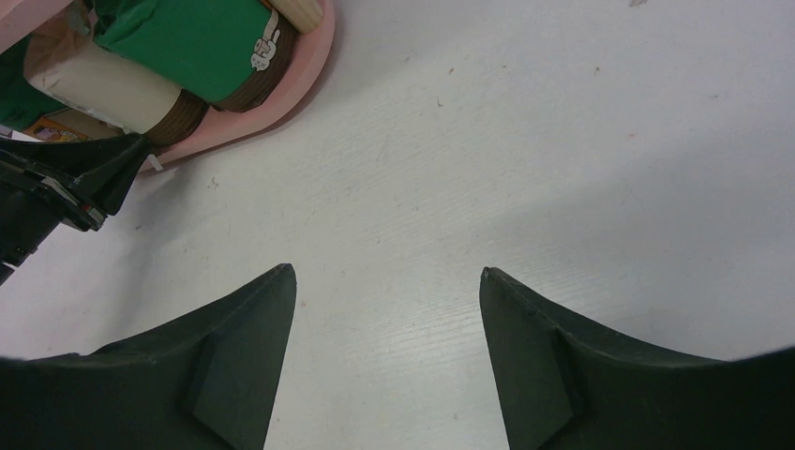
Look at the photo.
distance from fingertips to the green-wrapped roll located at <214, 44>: 10.7 in.
